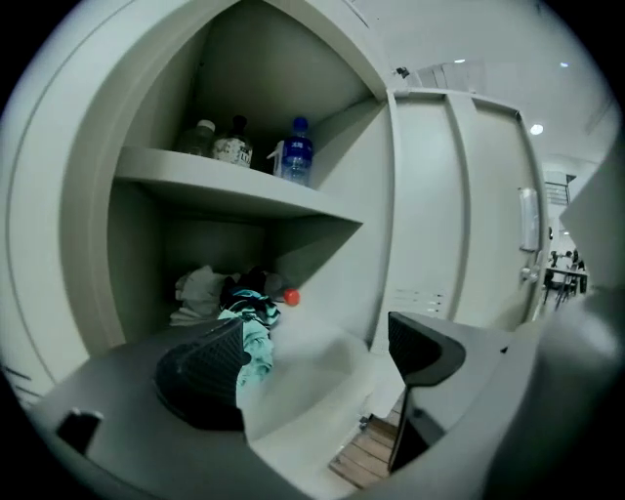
The distance from the camera to the point at (178, 224) minus the distance to the point at (352, 343) comes out to 7 centimetres.
Along the camera's viewing axis, the point at (353, 228) is 24 centimetres out.
As for the point at (370, 342) and the point at (426, 217), the farther away is the point at (370, 342).
Relative to the camera, the point at (407, 129) sits at a depth of 17 centimetres.
The distance between the camera and the point at (381, 220) comes out to 20 centimetres.
The actual distance between the point at (178, 224) and the point at (353, 228) is close to 40 centimetres.
